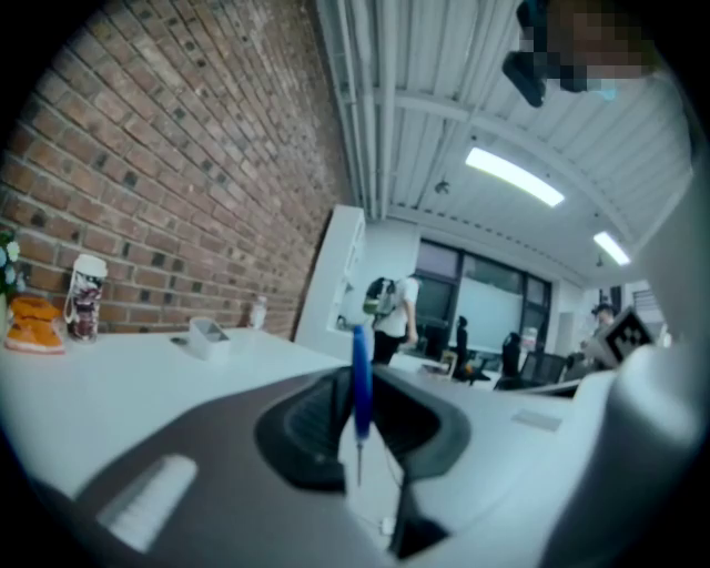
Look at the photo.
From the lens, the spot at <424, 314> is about 2.94 m away.
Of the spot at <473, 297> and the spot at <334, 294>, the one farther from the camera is the spot at <473, 297>.
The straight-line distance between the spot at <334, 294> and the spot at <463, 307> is 2.69 m.
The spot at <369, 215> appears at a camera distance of 2.68 m.
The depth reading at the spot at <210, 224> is 0.48 m.
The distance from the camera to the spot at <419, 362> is 2.35 m.
